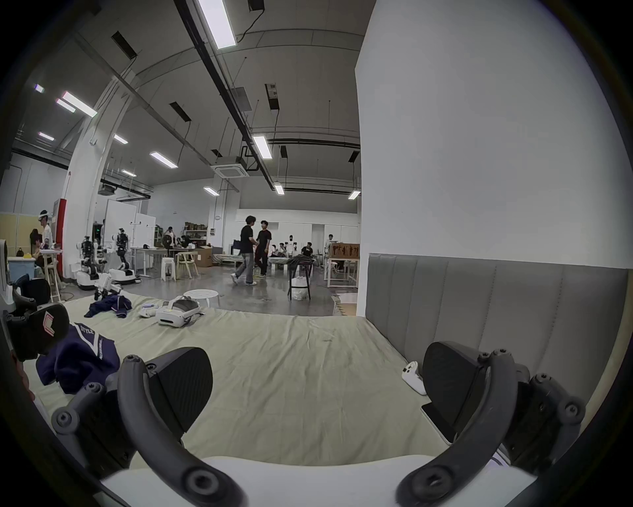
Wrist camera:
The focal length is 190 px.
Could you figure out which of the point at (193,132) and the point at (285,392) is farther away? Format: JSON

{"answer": "point at (193,132)"}

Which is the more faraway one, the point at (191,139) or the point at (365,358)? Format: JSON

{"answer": "point at (191,139)"}

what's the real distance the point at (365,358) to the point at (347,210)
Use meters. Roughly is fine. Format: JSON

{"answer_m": 7.4}

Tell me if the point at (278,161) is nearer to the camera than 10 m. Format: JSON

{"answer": true}

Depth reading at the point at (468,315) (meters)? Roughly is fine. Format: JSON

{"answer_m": 0.3}

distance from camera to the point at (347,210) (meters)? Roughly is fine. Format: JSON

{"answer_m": 7.6}

